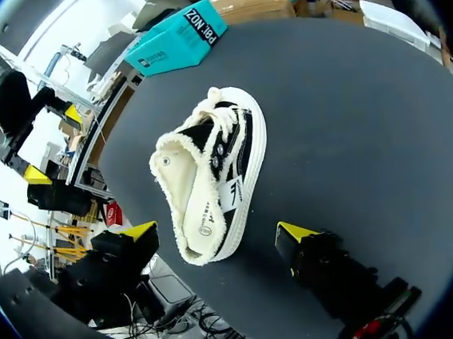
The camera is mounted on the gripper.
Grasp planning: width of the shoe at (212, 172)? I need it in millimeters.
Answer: about 141 millimeters
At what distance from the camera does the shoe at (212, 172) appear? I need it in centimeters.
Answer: about 16.1 centimeters
